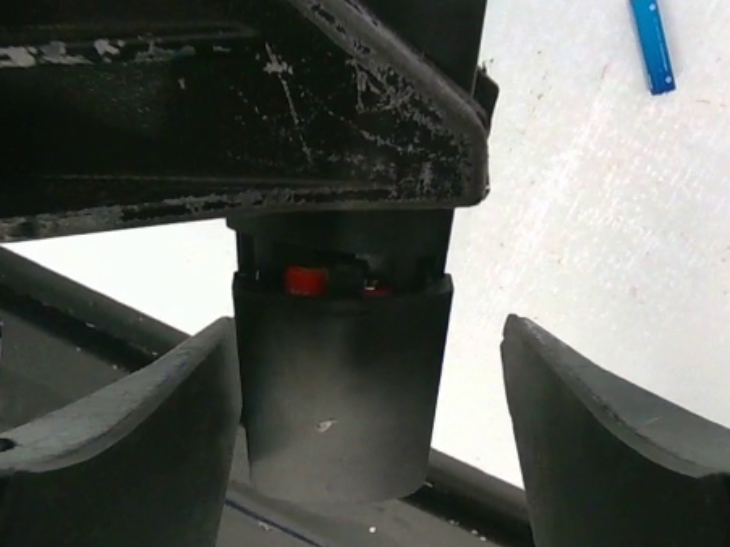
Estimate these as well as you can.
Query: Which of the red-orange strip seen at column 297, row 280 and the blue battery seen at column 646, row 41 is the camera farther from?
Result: the blue battery
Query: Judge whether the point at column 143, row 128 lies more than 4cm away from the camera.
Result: yes
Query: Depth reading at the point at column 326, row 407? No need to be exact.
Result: about 12cm
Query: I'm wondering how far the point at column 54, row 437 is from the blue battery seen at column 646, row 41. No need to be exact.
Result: about 27cm
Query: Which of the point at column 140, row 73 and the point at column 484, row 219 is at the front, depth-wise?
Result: the point at column 140, row 73
